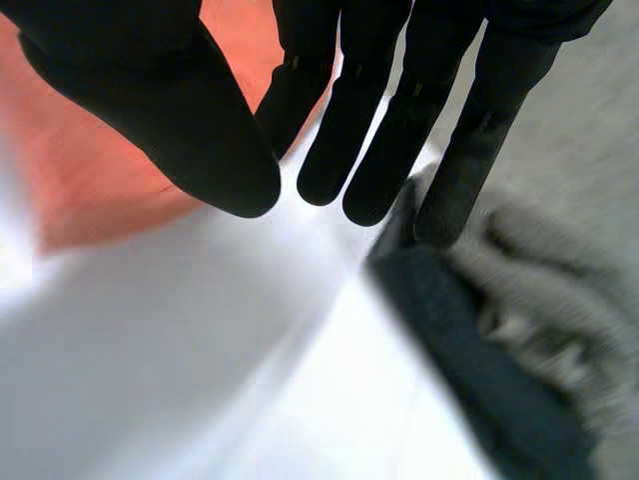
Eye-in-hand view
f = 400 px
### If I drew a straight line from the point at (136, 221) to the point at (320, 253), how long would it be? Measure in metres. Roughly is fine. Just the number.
0.13

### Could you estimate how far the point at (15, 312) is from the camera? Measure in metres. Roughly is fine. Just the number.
0.15

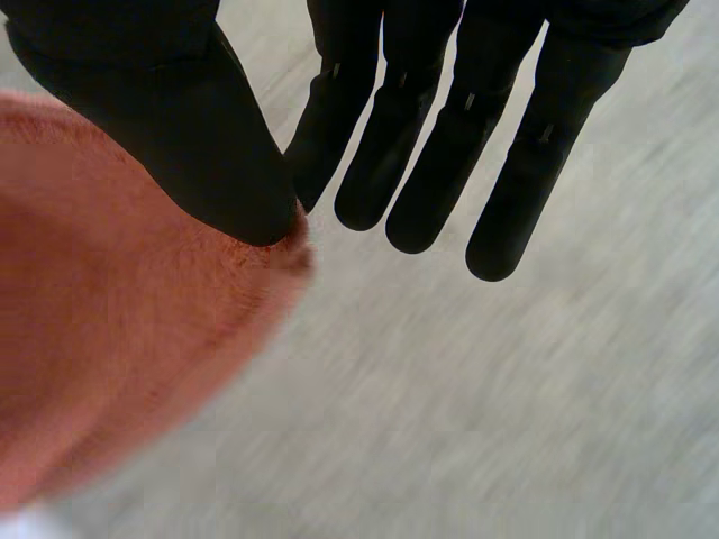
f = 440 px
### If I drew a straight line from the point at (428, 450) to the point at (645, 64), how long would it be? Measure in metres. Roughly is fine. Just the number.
0.59

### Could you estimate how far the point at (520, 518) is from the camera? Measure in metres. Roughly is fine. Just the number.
0.51

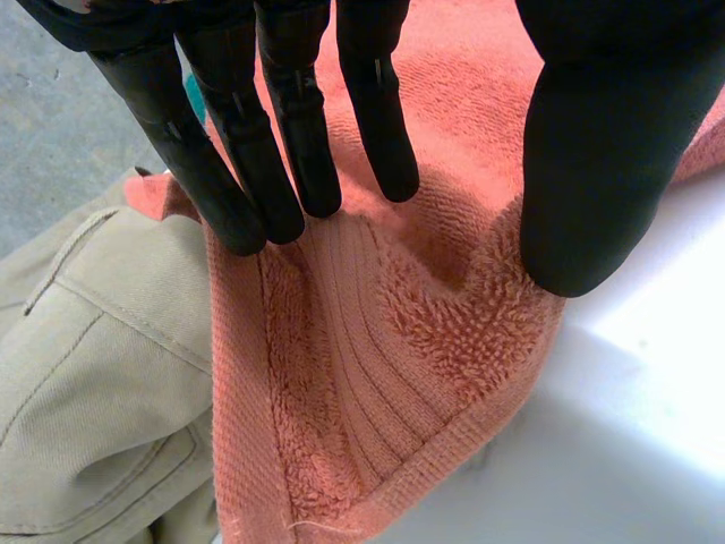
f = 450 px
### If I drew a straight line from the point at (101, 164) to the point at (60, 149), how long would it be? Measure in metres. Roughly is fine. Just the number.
0.04

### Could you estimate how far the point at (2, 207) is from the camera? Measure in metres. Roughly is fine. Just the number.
0.51

